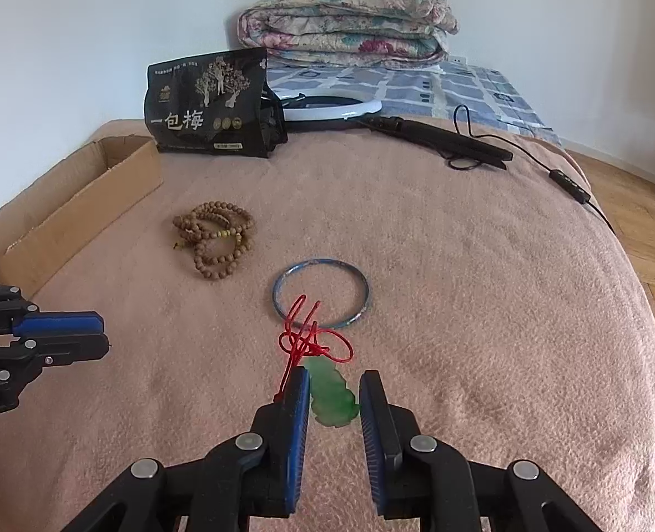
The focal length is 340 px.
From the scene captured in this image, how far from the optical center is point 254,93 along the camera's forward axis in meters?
0.397

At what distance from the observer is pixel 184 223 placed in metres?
0.312

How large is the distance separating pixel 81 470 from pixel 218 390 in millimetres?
115

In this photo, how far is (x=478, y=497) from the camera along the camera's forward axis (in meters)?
0.060

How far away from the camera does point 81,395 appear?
0.187 m

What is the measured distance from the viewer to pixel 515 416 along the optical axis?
6.75 inches

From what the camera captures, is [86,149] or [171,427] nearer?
[171,427]

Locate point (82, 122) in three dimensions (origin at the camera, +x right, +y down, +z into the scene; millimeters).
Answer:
(-565, -344, 591)

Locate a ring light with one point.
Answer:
(332, 106)

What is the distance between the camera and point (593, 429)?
154 millimetres

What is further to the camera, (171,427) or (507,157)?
(507,157)

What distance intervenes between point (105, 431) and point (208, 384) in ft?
0.268

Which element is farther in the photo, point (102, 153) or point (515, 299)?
point (102, 153)

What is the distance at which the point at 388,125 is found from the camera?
18.69 inches

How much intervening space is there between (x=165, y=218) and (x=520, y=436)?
14.81 inches

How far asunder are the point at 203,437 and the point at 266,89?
1.315 ft

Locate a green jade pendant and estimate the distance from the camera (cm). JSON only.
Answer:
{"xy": [333, 394], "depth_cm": 11.8}

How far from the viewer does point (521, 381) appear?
188mm

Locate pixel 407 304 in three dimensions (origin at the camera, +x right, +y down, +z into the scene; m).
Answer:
(0.057, 0.027, 0.241)
